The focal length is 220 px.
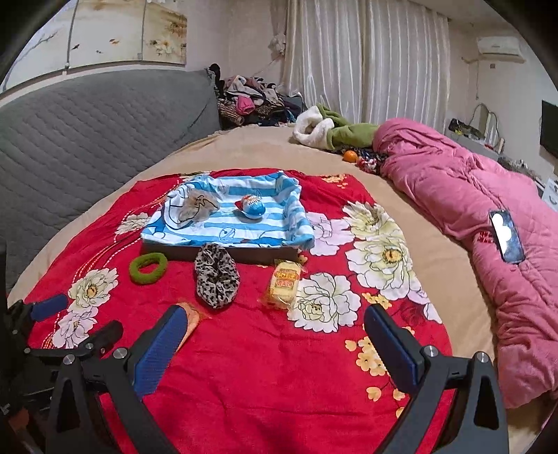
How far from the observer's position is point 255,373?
0.21 meters

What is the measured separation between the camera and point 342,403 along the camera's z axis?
0.17m

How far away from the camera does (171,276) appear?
339 mm

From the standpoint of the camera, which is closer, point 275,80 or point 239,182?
point 239,182

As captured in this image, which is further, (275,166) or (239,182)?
(275,166)

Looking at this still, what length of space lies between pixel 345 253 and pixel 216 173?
503 mm

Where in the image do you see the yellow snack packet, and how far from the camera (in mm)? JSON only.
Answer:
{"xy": [282, 285], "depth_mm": 299}

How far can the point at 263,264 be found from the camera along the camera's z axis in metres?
0.37

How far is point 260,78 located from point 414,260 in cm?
267.7

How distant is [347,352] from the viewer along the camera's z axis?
229 mm

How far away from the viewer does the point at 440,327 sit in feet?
0.75

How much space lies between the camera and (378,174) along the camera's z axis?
0.74m

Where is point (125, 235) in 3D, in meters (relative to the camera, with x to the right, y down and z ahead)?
(-0.357, -0.020, 0.411)

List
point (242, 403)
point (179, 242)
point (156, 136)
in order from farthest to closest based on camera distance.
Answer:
point (156, 136) → point (179, 242) → point (242, 403)

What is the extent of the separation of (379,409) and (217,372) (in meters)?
0.19

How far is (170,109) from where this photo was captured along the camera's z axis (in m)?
1.01

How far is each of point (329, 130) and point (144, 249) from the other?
964 millimetres

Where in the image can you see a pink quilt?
[488,195]

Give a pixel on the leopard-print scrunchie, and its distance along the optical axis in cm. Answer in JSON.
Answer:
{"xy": [216, 276], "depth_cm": 31.1}

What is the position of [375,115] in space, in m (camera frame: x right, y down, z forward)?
(1.208, -1.580, 2.093)

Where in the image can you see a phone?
(507,235)
